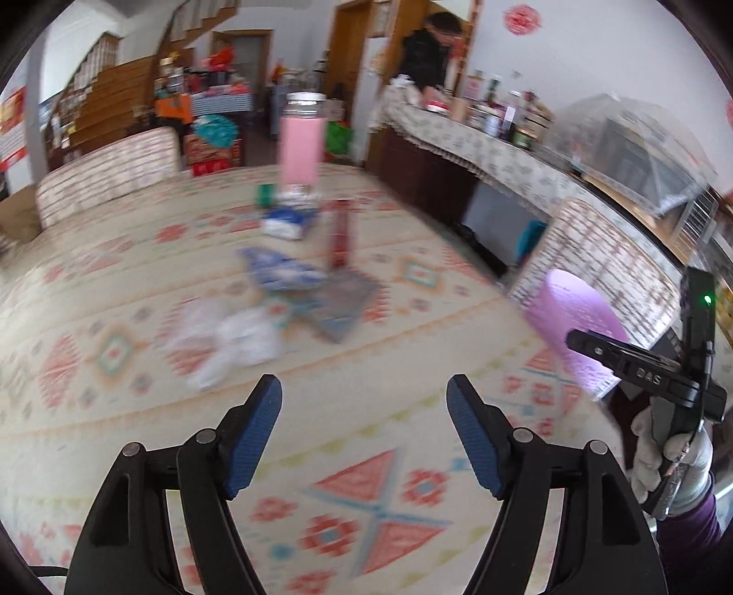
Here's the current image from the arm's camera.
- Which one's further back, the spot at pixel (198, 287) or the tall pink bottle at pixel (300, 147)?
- the tall pink bottle at pixel (300, 147)
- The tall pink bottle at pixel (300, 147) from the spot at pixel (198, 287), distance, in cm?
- 28.4 centimetres
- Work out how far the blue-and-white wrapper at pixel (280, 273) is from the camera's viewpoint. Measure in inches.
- 10.1 inches
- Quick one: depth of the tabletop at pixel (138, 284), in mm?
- 264 millimetres
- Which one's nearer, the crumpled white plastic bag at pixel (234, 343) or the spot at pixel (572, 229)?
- the crumpled white plastic bag at pixel (234, 343)
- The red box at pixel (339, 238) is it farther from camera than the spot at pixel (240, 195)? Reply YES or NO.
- NO
